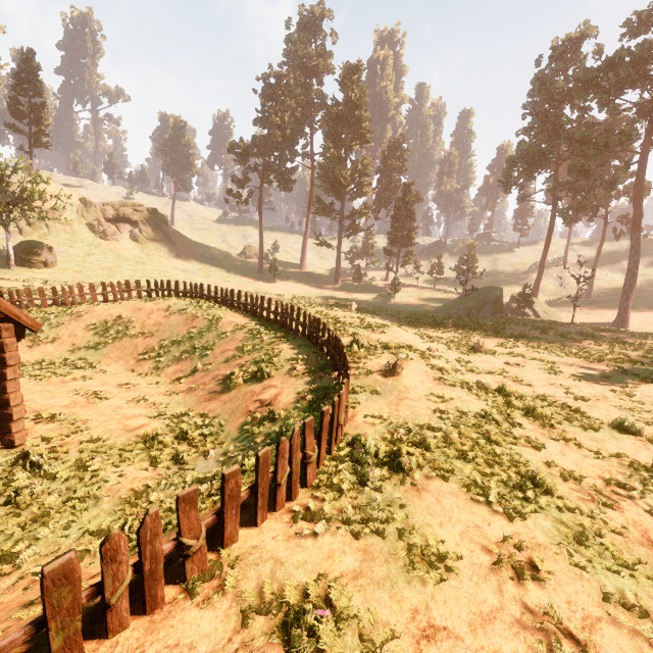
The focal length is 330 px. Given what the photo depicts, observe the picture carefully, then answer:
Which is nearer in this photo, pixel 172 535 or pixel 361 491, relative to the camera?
pixel 172 535

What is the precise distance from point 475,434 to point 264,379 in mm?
7230

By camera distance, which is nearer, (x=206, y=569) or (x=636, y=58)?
(x=206, y=569)

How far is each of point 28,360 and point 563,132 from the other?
49.6m

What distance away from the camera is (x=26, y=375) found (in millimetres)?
14031

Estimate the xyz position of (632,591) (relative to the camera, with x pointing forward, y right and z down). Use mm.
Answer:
(4508, 4219, 3656)

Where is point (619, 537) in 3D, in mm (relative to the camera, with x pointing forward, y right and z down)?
(5578, 5012, 3600)

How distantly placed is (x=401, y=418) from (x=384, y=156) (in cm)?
5575

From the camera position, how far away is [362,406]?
967 cm

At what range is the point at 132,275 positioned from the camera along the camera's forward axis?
122 feet

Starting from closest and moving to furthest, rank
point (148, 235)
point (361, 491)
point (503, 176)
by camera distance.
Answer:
point (361, 491), point (503, 176), point (148, 235)

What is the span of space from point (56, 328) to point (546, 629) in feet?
73.4

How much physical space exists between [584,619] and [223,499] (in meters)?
4.83

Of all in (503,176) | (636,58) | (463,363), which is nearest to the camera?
(463,363)

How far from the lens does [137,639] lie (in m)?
3.53

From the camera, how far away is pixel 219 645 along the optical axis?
11.4 feet

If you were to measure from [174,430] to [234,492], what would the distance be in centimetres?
698

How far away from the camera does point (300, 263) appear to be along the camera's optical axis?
62.9 m

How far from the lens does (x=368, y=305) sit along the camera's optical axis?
127 feet

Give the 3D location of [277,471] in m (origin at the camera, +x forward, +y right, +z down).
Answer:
(5.38, -0.82, 2.40)

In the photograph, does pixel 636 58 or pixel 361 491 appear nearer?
pixel 361 491

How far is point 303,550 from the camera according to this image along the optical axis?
4.70 meters

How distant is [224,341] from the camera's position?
637 inches
